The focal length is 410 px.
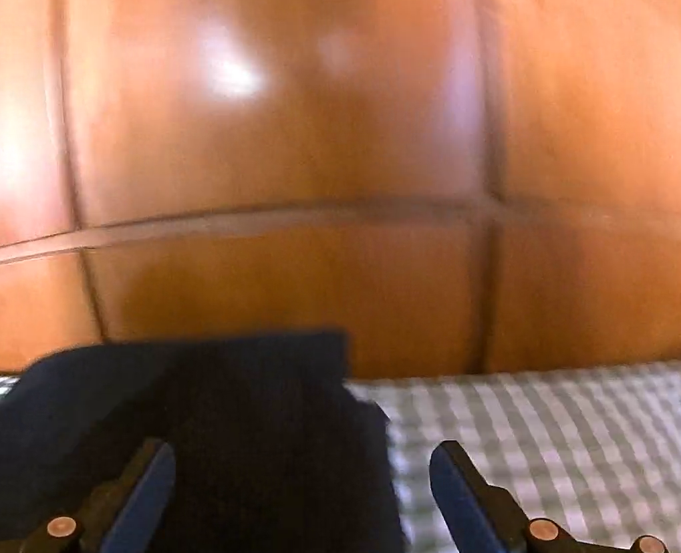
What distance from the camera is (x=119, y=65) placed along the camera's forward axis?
1.054 feet

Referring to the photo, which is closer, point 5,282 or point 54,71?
point 54,71

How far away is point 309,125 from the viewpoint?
1.134 ft

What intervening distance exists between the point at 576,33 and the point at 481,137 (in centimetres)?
16.9

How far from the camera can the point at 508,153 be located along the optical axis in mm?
351

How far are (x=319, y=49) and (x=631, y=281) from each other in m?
0.40

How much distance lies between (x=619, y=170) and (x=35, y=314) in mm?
680

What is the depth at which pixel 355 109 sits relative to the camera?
13.45 inches

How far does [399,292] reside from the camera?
38.9cm

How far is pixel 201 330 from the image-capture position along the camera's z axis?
0.40m

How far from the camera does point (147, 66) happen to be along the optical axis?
12.75 inches

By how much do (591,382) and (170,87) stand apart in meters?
0.49

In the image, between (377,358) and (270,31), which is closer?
(270,31)

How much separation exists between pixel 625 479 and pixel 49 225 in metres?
0.59

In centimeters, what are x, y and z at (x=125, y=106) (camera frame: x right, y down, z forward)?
(-19.9, -17.1, 33.5)

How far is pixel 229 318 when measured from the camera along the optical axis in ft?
1.30

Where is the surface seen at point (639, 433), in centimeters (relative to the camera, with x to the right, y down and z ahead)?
(26.3, 12.2, 26.6)

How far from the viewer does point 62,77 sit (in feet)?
1.05

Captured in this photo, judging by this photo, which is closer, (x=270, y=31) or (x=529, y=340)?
(x=270, y=31)

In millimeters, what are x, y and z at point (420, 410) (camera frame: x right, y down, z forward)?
(66, 108, 320)

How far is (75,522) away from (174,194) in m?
0.35
